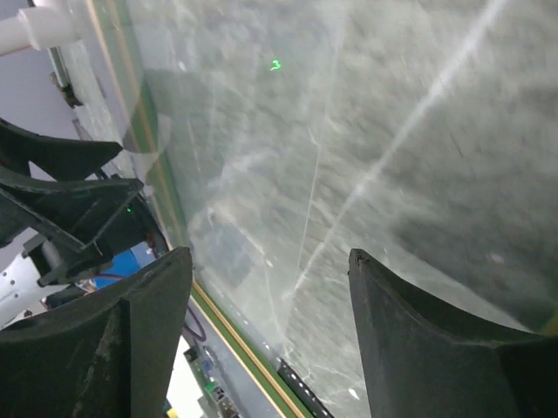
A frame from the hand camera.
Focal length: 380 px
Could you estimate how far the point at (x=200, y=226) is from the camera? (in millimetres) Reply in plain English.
Looks like 369 mm.

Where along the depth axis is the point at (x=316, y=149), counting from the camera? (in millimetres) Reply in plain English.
The depth is 165 mm.

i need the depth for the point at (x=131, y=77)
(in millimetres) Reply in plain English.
About 309 mm from the camera.

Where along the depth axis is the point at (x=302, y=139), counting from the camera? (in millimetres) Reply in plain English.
Somewhere near 171 mm.

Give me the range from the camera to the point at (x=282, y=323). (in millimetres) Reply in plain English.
It's about 309 mm away.

